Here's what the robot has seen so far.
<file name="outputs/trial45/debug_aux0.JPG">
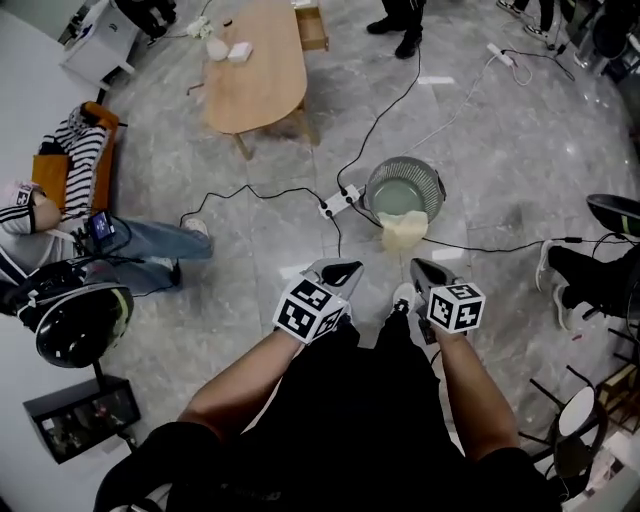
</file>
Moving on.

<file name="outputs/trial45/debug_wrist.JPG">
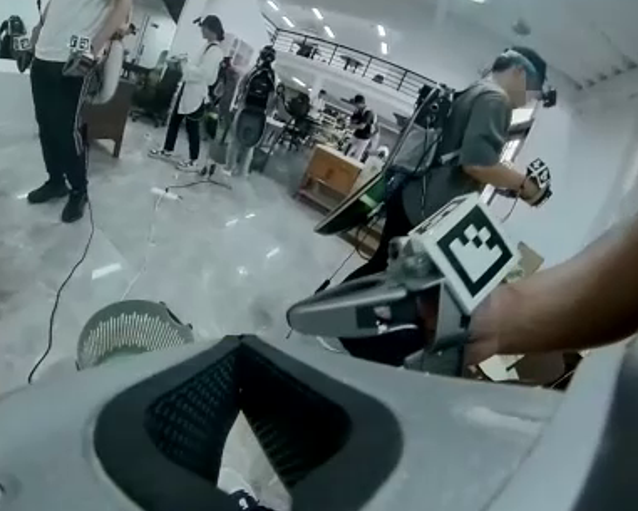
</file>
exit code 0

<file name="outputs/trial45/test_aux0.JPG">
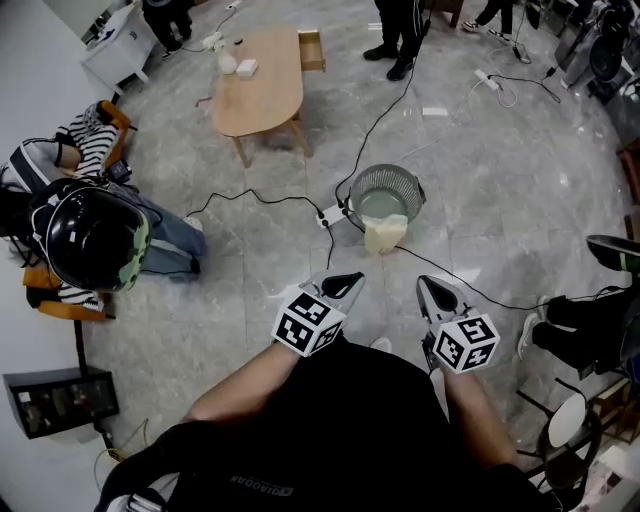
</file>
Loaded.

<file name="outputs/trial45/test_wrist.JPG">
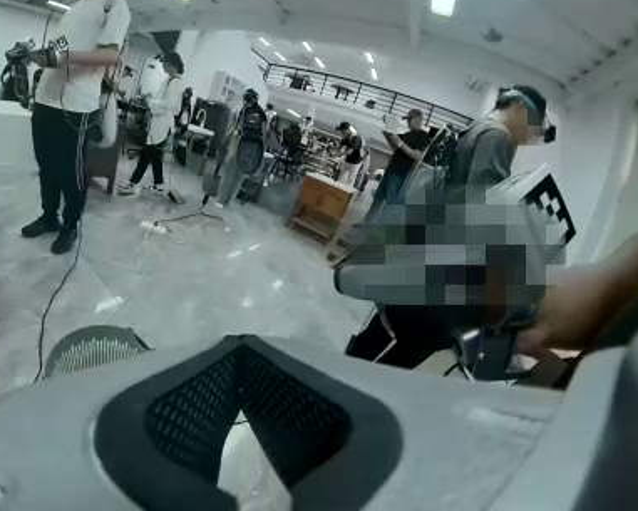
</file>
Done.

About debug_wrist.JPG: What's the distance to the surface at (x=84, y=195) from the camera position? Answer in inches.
It's 42.6 in away.
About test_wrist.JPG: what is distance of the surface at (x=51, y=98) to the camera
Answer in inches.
It's roughly 24.5 in from the lens.
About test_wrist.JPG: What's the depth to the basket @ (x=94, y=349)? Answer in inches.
The camera is 25.7 in from the basket @ (x=94, y=349).
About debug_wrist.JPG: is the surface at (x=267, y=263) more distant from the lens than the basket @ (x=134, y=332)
yes
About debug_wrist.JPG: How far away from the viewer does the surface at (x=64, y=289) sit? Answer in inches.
I'd say 29.6 in.
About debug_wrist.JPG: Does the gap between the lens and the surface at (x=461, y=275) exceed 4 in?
yes
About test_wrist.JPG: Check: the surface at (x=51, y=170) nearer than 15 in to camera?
no
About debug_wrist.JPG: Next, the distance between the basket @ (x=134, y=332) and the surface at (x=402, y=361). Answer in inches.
I get 35.1 in.
